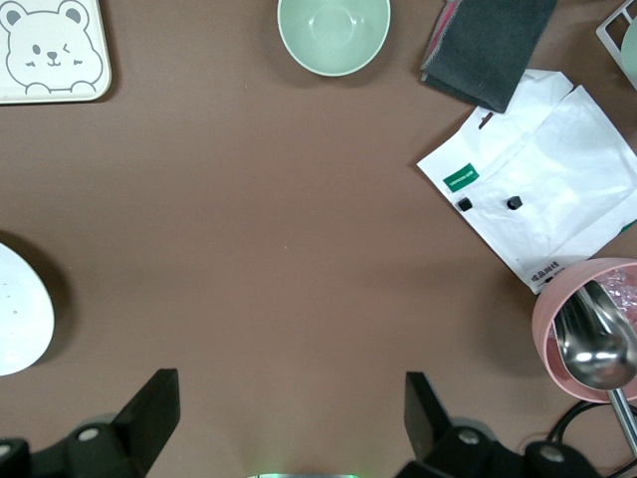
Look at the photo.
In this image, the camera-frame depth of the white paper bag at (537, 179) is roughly 50.1 cm.
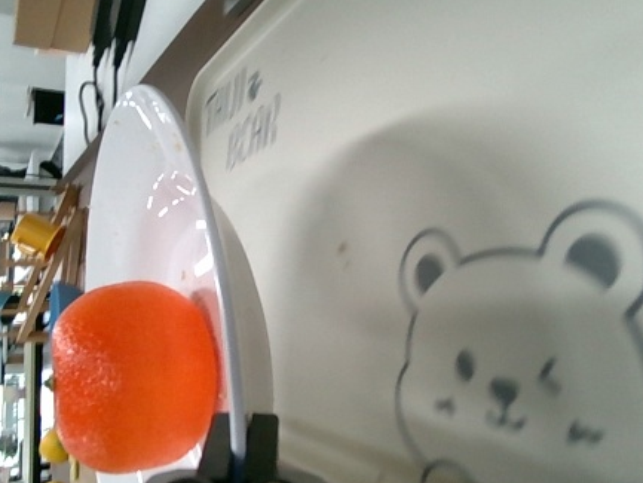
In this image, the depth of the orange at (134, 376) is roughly 18.5 cm.
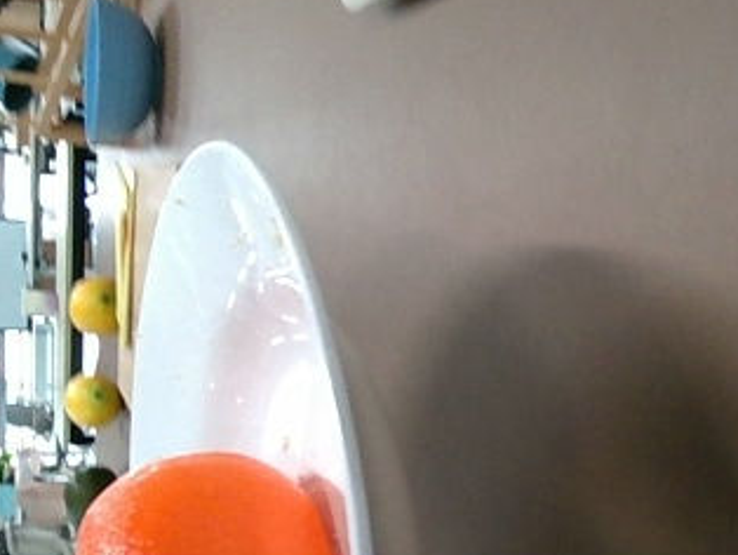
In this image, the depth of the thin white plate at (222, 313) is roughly 26.9 cm.
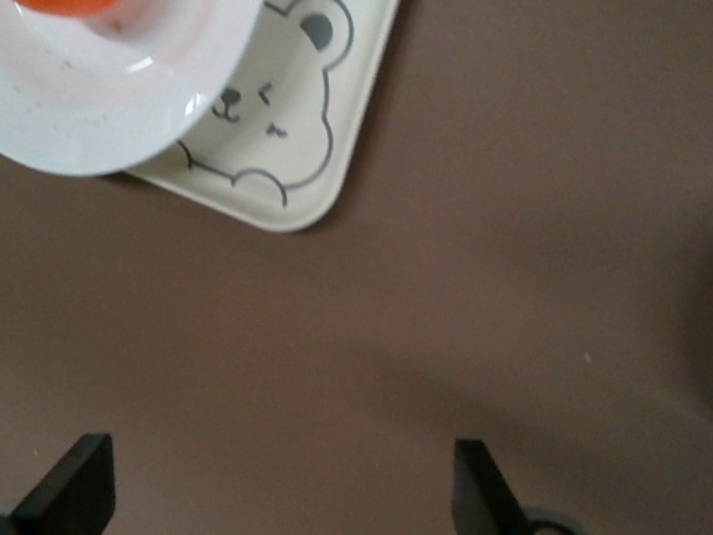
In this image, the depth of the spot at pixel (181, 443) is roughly 34.7 cm.
